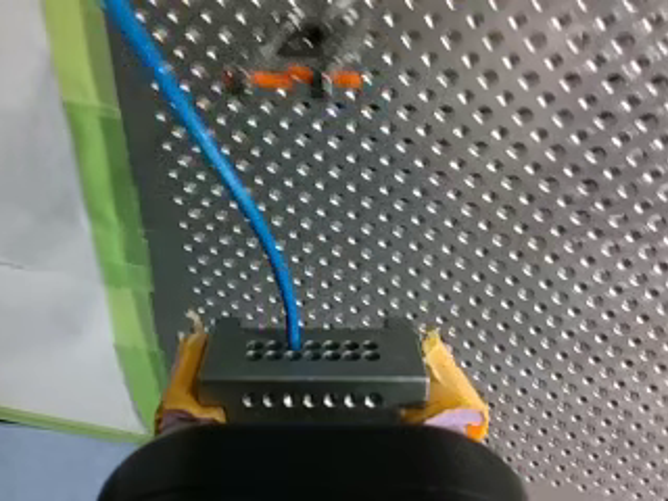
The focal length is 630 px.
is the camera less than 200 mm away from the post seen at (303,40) No
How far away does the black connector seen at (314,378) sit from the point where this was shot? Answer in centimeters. 11.0
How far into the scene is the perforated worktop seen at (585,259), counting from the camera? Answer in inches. 15.2
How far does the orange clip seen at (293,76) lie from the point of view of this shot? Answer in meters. 0.352
